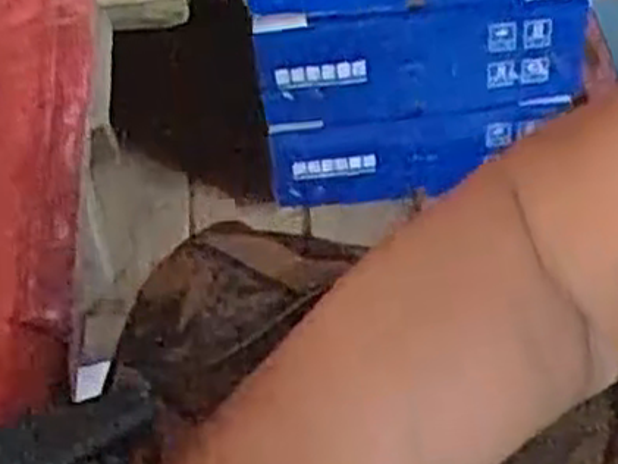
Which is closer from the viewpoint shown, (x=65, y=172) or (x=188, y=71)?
(x=65, y=172)

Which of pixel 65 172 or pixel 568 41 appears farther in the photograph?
pixel 568 41

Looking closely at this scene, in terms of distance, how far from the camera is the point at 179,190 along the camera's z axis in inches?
41.72

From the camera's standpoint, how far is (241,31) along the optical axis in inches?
34.70

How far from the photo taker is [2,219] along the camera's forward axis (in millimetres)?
528

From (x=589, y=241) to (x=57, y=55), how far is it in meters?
0.312

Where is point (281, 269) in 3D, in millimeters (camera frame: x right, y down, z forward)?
(-12, 15, 451)

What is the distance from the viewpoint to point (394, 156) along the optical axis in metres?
1.035

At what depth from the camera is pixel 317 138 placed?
39.44 inches

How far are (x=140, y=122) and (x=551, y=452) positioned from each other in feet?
1.978

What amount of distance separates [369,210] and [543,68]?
0.250m

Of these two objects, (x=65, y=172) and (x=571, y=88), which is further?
(x=571, y=88)

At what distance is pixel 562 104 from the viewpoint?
1.003 m

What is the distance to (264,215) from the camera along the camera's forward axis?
1090 millimetres

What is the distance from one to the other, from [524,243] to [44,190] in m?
0.263

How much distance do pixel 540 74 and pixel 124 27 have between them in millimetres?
379

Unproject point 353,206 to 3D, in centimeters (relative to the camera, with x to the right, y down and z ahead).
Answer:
(4.5, -2.8, 110.7)

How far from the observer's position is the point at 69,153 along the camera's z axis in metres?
0.561

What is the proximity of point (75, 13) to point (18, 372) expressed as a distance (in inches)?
8.84

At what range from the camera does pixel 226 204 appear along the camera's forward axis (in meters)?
1.070

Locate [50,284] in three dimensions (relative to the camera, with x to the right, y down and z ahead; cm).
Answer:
(-13.0, 2.6, 53.2)
